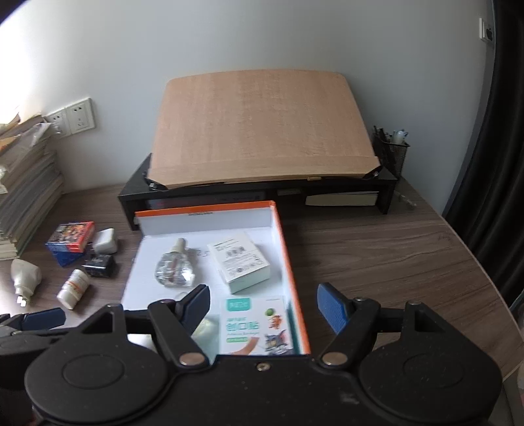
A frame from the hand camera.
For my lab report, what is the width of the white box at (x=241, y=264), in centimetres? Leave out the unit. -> 6.0
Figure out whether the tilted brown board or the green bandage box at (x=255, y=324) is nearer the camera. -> green bandage box
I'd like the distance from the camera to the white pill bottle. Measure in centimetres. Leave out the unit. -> 26.4
